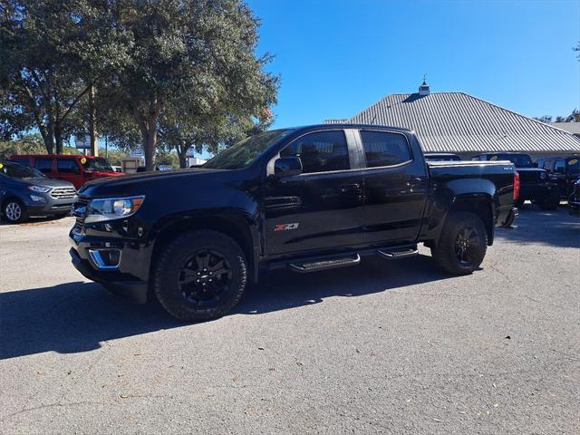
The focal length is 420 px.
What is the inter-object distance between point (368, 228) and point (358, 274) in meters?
1.16

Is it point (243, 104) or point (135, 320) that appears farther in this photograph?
point (243, 104)

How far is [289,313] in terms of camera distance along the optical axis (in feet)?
14.8

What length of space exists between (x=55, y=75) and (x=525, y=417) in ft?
66.5

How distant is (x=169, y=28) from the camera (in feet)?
52.4

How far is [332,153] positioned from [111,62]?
12451mm

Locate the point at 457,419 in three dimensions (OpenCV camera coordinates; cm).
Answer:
(105, 127, 266)

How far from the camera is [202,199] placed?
13.3ft

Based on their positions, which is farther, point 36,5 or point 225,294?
point 36,5

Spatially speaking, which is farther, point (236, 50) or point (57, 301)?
point (236, 50)

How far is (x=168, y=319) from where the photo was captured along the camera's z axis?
4.32 metres

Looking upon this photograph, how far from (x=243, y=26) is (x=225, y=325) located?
57.8ft

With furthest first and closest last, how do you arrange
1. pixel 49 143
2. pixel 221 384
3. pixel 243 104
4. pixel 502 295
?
pixel 49 143
pixel 243 104
pixel 502 295
pixel 221 384

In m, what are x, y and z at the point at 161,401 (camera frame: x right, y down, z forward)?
(-0.87, 1.25, 2.86)

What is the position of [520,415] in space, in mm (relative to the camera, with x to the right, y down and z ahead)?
(1473, 1264, 2701)

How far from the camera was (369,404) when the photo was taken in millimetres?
2816

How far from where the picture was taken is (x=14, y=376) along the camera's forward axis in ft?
10.4

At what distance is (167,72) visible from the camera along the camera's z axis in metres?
15.6

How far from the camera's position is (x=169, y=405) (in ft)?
9.23

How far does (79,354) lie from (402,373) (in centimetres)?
263

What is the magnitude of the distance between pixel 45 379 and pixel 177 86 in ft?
46.3

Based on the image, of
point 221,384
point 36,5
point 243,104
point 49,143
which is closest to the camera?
point 221,384

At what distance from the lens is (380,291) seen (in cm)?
522
